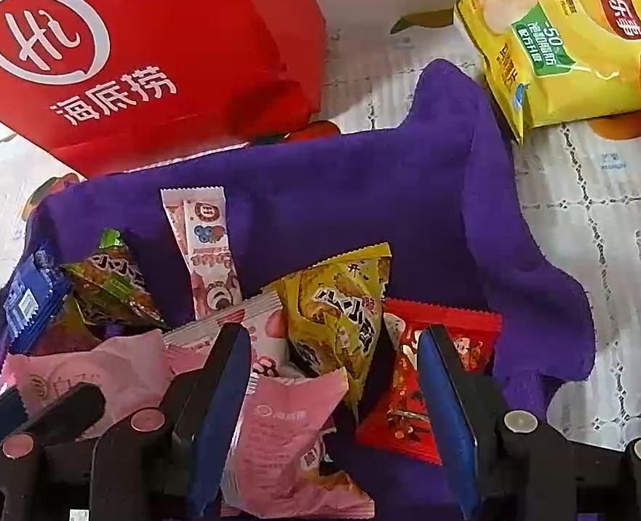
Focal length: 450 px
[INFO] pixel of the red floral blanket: Not in frame
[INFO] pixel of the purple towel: (348, 177)
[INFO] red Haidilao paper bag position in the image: (93, 3)
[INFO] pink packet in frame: YES
